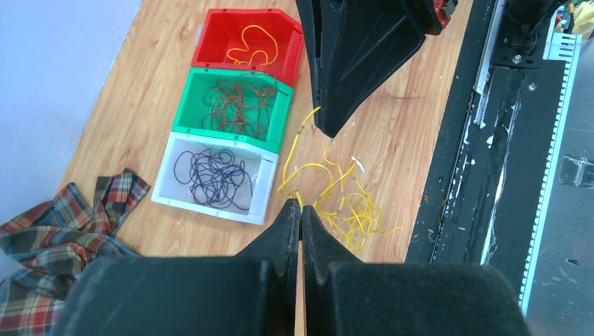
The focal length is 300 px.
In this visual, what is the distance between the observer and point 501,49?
491 millimetres

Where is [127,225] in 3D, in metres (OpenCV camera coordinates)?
(-0.337, 0.106, 0.580)

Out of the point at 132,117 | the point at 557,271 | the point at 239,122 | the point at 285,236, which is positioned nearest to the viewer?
the point at 285,236

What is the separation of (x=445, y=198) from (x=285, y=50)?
0.39 m

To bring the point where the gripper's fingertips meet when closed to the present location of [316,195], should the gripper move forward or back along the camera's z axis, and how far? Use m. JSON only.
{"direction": "forward", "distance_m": 0.362}

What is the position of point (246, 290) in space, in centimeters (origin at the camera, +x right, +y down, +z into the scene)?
(-0.6, 1.3, 3.3)

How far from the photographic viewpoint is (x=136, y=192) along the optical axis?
0.58 meters

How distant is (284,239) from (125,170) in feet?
2.00

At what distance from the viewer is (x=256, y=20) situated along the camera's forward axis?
21.44 inches

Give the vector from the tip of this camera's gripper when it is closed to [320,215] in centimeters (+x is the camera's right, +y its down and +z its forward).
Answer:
(3.1, 5.5, 35.3)

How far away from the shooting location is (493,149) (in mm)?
464

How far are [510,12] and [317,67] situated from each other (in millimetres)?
499

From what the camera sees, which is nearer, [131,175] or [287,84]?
[287,84]

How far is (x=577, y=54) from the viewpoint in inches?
18.34

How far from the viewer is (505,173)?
45.0 cm

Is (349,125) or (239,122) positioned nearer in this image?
(349,125)

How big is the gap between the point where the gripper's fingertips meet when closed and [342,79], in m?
0.08

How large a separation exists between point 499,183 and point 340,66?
1.326ft

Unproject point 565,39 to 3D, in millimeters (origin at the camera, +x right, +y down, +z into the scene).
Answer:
(418, -209, 475)

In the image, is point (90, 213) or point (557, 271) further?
point (90, 213)

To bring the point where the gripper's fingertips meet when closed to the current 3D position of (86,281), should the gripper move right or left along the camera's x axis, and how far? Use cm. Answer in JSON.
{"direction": "left", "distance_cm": 2.3}

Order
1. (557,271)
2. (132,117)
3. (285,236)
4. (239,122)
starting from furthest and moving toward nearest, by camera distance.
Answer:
1. (132,117)
2. (239,122)
3. (557,271)
4. (285,236)

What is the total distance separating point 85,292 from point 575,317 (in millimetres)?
557

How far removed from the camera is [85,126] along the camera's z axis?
0.66 metres

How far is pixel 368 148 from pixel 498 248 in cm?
24.1

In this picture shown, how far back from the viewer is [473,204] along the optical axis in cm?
45.4

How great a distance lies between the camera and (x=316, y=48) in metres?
0.17
